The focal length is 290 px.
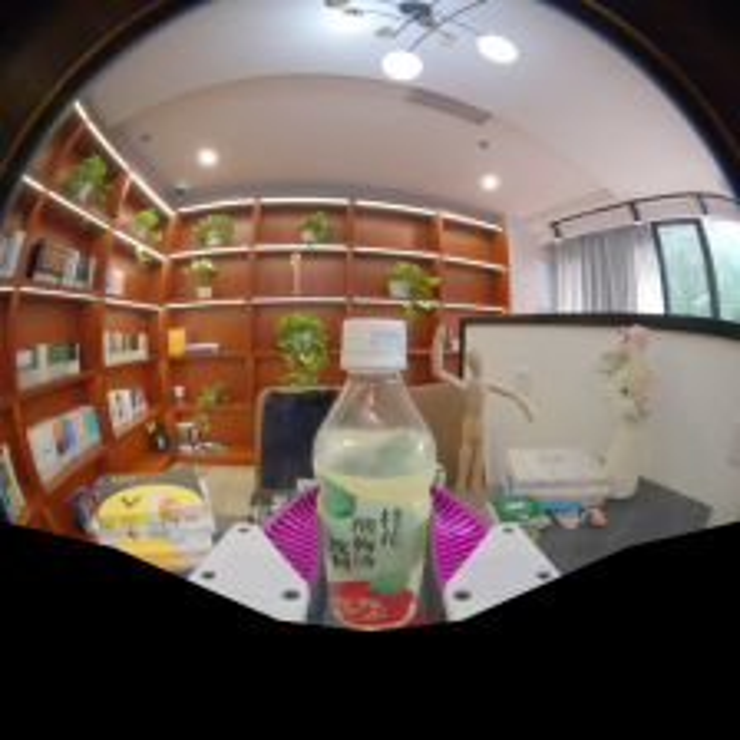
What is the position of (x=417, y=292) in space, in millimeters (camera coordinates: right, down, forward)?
(390, -643, 2368)

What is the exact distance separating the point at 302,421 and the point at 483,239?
2.718 metres

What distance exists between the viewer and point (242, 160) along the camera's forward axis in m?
1.591

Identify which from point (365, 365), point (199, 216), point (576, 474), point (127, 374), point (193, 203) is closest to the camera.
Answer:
point (365, 365)

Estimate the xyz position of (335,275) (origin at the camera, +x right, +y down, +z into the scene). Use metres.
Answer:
(-0.309, -0.782, 2.345)

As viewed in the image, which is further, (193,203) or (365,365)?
(193,203)

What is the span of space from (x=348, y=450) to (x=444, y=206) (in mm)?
2963

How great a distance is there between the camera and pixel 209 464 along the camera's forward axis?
211.7 centimetres

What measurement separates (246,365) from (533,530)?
93.81 inches

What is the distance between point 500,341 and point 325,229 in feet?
5.492

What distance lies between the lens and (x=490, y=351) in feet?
3.920

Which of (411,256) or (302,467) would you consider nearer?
(302,467)

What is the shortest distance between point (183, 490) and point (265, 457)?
0.585m

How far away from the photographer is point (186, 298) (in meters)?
2.098

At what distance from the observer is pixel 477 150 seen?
5.087ft

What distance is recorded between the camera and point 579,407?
72.6 centimetres

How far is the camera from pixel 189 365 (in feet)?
7.149

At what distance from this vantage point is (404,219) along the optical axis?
2.452m

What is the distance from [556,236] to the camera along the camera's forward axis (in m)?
2.385

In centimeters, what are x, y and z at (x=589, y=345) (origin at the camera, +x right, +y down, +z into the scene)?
(65.9, -7.0, 68.5)

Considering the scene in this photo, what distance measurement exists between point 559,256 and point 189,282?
379.7 cm

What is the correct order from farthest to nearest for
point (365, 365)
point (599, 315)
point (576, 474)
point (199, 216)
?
1. point (199, 216)
2. point (599, 315)
3. point (576, 474)
4. point (365, 365)

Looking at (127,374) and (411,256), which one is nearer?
(127,374)
